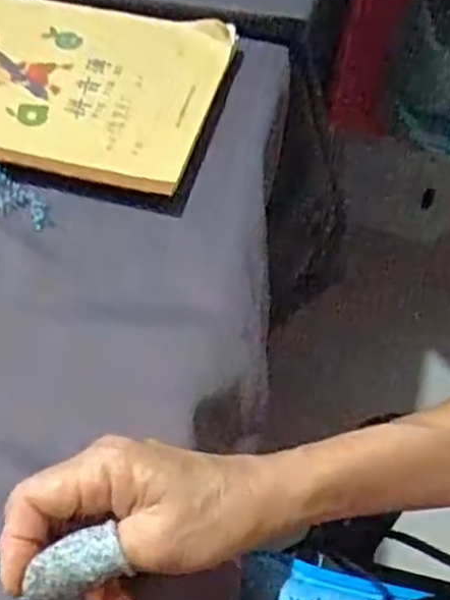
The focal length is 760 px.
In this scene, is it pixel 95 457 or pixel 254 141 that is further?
pixel 254 141

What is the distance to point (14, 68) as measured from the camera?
0.53 meters

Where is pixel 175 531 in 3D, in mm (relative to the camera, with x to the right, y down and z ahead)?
(-20, 92, 294)

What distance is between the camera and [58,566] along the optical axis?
11.48 inches

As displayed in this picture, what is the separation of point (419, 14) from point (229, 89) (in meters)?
0.27

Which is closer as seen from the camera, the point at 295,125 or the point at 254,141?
the point at 254,141

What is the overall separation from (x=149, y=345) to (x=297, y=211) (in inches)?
12.98

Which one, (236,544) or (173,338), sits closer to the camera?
(236,544)

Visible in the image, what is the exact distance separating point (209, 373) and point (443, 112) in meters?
0.47

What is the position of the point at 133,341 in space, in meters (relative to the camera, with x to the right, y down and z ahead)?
(-0.051, 0.024, 0.429)

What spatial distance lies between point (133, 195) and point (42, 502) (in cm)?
22.4

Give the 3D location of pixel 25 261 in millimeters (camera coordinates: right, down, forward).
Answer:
(-115, -20, 451)

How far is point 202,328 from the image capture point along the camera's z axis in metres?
0.43

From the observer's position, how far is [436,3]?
68.8cm

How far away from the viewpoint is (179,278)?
1.461ft

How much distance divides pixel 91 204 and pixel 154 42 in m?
0.13

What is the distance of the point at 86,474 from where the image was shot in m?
0.30

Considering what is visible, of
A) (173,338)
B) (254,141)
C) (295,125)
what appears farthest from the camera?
(295,125)

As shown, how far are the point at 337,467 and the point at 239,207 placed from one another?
24.8 cm

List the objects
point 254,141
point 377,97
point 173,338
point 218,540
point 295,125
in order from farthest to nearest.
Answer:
1. point 377,97
2. point 295,125
3. point 254,141
4. point 173,338
5. point 218,540

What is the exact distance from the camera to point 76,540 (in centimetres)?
29.9

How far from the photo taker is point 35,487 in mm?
300

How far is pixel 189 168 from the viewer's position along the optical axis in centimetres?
47.8
